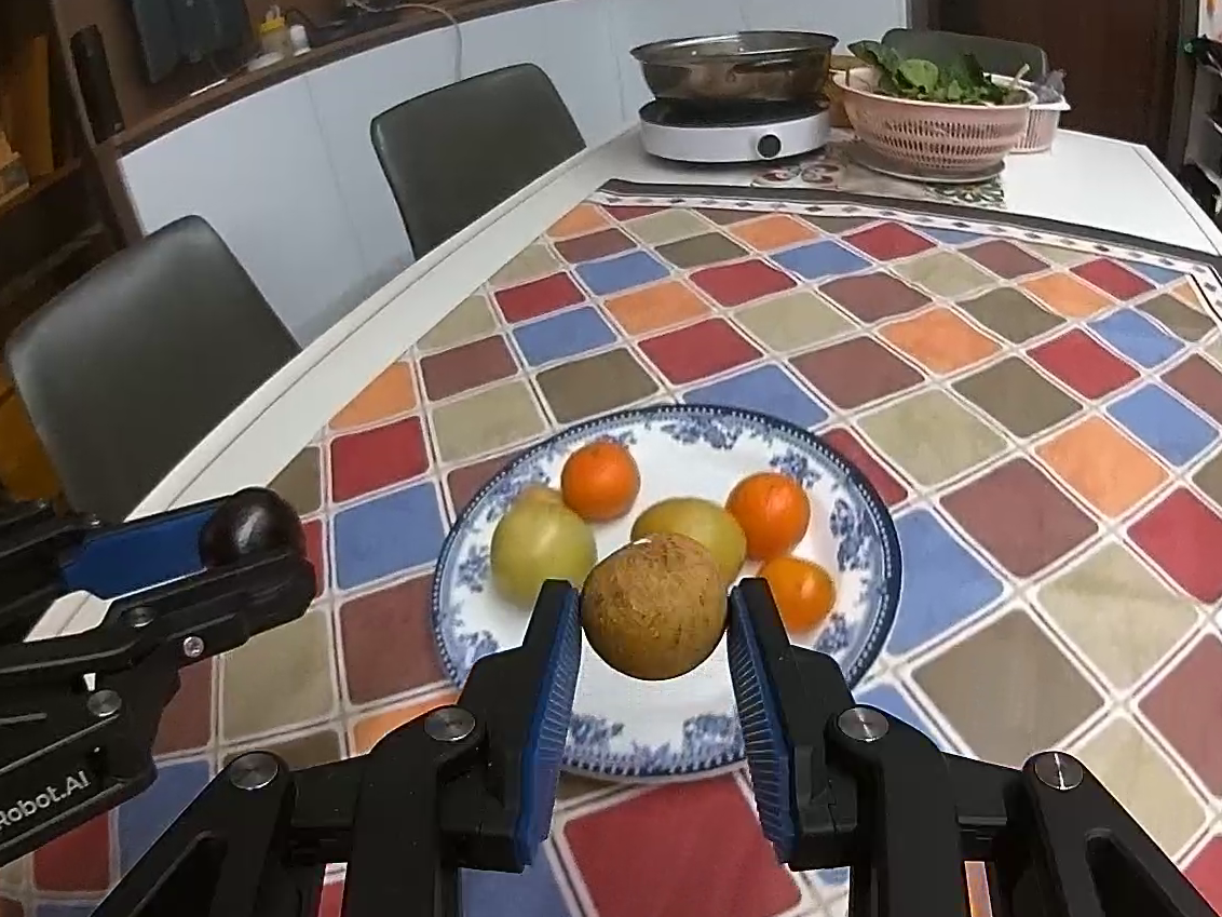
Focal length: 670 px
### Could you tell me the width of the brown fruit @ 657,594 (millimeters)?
27mm

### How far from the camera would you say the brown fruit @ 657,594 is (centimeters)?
11.3cm

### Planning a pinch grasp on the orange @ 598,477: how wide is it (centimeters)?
3.9cm

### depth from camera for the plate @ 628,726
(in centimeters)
24.0cm

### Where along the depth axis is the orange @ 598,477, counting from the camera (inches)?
12.8in

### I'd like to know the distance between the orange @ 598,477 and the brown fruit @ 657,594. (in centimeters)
21.3cm

